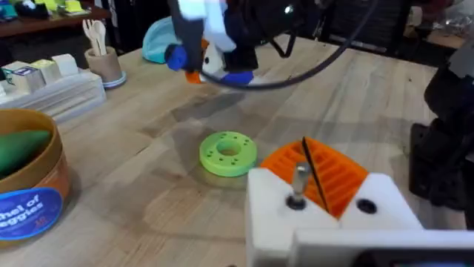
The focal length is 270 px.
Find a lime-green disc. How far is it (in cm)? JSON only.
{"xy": [227, 149], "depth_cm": 43.1}
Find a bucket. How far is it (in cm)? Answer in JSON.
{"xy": [35, 188], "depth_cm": 26.3}
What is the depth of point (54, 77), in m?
0.473
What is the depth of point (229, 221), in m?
0.332
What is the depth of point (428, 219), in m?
0.353
